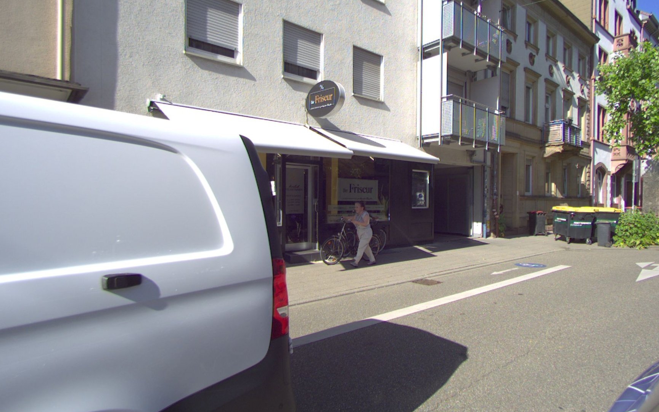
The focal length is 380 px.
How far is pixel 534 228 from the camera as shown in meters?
16.5

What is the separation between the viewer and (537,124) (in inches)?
687

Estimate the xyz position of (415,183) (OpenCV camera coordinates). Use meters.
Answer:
(2.82, -0.70, 12.19)

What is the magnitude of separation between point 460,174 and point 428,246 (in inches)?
187

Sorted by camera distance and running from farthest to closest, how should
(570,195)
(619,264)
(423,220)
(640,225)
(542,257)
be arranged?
1. (570,195)
2. (640,225)
3. (423,220)
4. (542,257)
5. (619,264)

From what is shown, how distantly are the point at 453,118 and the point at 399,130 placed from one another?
1601 mm

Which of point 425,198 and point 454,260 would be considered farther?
point 425,198

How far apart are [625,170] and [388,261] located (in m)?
26.9

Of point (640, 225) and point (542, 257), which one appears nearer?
point (542, 257)

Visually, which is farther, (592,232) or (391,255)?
(592,232)

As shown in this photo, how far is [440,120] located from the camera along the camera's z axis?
11.2 m

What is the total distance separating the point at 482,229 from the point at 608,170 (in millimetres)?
16367

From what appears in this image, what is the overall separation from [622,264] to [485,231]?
5.56 meters

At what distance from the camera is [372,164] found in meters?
12.0

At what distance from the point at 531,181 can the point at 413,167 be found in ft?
30.3

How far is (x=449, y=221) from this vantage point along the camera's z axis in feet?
51.8

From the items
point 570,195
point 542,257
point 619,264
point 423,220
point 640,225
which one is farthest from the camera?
point 570,195

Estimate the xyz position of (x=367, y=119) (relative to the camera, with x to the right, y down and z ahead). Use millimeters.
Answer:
(1112, -2340, 10581)

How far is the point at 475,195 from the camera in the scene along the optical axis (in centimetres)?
1492

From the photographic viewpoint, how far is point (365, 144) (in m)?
8.85

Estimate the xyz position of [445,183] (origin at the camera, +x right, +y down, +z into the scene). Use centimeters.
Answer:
(499, -92, 1595)

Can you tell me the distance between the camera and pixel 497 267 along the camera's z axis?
895 cm

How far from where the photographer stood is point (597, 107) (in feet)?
74.1
